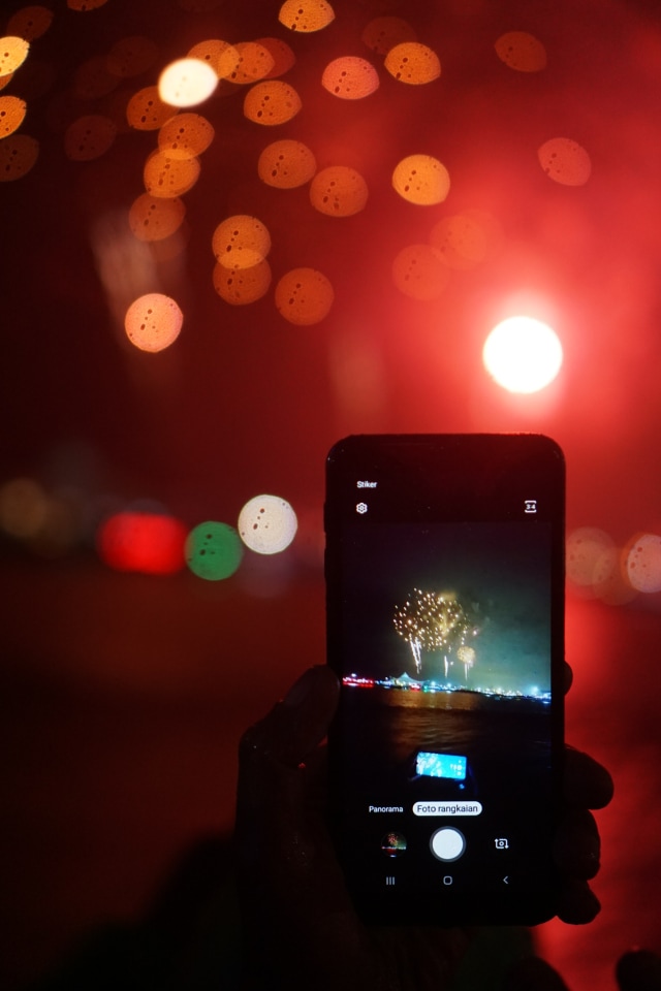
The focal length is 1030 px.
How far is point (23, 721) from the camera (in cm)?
48.8
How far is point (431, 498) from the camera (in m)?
0.335
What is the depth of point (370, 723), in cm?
33.3
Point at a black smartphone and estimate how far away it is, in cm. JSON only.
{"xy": [445, 673], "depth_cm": 33.6}
